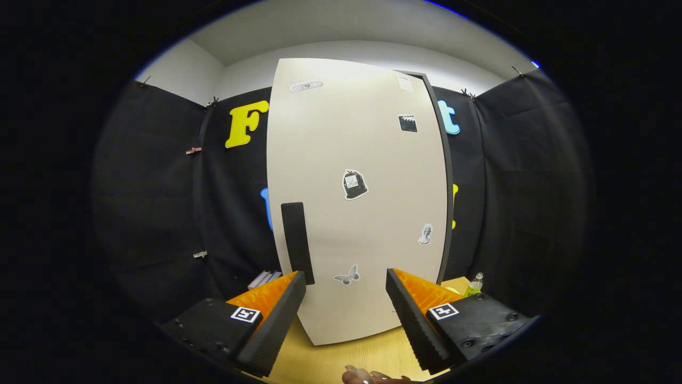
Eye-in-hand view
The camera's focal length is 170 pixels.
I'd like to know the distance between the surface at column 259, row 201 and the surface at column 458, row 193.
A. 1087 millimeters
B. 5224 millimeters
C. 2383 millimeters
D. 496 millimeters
A
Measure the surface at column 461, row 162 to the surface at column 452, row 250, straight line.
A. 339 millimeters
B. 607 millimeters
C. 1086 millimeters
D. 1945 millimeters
B
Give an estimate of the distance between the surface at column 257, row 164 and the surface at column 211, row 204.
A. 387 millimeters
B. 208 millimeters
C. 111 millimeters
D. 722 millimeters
A
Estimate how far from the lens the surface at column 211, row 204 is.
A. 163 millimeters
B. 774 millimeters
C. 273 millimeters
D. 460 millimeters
B
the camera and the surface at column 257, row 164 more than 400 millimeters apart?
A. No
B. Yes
B
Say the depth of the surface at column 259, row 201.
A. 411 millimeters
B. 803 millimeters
B
